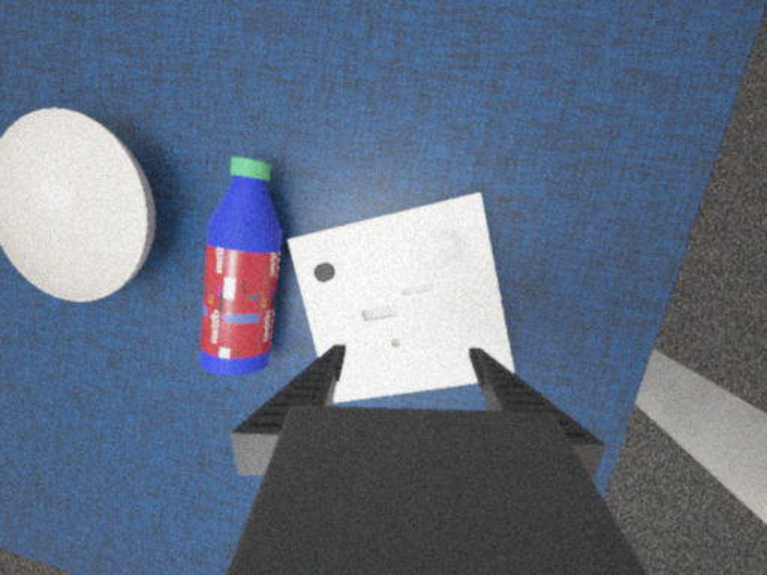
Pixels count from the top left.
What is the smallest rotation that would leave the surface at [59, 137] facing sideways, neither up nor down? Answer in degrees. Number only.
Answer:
44
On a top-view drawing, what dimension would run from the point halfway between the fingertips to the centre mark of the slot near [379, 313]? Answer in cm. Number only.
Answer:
3.9
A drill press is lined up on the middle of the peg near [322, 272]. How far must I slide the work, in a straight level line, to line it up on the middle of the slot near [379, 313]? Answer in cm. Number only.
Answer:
5.9
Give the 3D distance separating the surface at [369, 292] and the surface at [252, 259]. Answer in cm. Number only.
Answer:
9.9
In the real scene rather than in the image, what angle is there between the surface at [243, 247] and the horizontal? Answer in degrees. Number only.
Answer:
29
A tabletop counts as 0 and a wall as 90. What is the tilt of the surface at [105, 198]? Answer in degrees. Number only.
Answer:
0
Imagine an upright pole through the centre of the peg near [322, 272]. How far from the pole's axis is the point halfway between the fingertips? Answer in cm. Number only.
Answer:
8.7
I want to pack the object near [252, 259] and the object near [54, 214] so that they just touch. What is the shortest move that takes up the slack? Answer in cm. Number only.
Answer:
5.3
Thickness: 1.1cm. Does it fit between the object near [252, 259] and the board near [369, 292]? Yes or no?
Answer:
No.
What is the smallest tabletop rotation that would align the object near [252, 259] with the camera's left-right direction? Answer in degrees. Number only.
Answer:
81
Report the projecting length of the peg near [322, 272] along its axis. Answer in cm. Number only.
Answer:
0.9
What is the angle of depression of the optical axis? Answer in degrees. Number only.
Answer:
76
